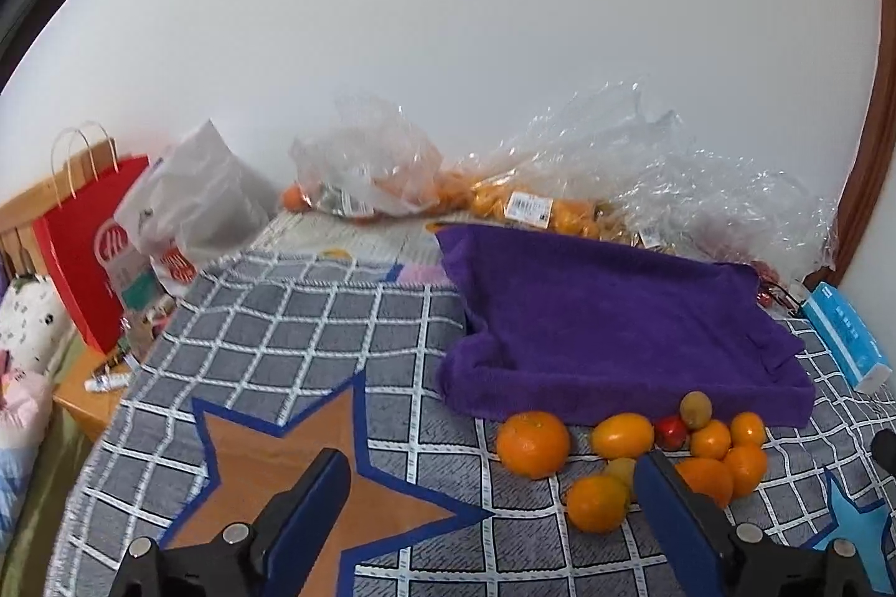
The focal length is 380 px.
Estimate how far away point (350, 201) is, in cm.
38.2
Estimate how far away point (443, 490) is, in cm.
20.2
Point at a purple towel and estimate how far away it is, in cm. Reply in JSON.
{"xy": [583, 330], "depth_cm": 32.2}
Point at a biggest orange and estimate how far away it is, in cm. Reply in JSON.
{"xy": [534, 440], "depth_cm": 20.5}
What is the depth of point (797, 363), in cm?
29.3
